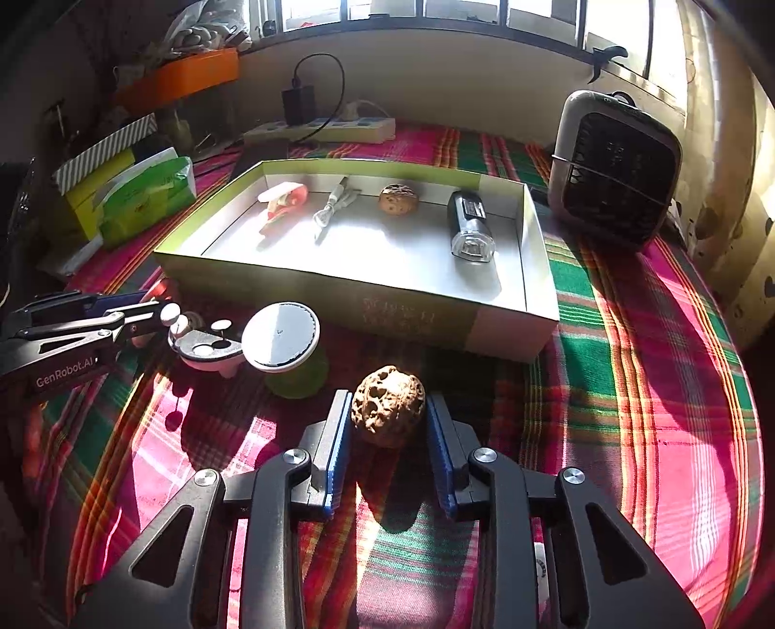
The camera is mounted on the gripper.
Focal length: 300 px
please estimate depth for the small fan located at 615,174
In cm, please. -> About 16.5 cm.
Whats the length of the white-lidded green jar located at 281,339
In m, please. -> About 0.044 m.
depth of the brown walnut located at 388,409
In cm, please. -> About 10.3 cm.
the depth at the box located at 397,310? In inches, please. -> It's 5.2 in away.
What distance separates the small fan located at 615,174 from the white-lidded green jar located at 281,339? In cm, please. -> That's roughly 26.8 cm.
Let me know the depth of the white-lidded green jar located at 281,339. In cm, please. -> Approximately 11.5 cm.
